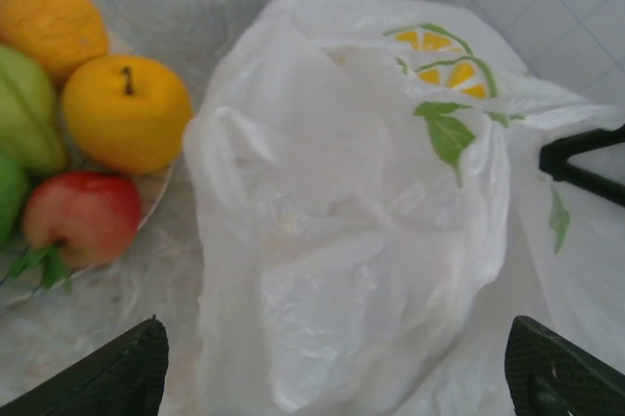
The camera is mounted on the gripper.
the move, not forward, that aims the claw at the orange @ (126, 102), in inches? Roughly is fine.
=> Shift 5 inches to the left and 0 inches up.
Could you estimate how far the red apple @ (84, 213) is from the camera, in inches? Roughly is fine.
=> Roughly 9 inches from the viewpoint.
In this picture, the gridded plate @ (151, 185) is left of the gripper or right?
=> It's left for the gridded plate @ (151, 185).
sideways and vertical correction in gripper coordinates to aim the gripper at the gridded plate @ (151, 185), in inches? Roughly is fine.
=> To center the gridded plate @ (151, 185) on the tool axis, the gripper moves 5 inches to the left and 2 inches down.
